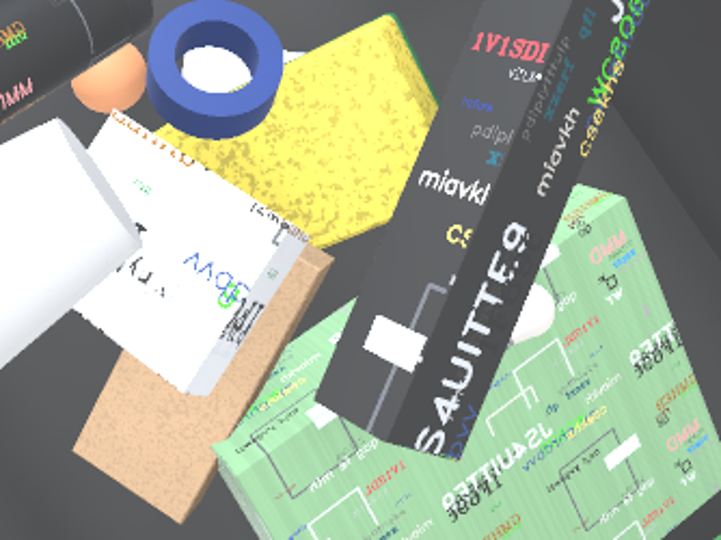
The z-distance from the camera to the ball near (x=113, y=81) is 20.5 inches.
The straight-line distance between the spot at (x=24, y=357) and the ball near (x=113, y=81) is 6.0 inches.
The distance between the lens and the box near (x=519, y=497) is 19.0 inches.
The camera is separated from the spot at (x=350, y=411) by 15.1 inches.
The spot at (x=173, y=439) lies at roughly 17.5 inches from the camera.
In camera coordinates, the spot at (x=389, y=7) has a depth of 22.8 inches.
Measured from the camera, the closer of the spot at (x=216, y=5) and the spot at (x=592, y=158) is the spot at (x=216, y=5).
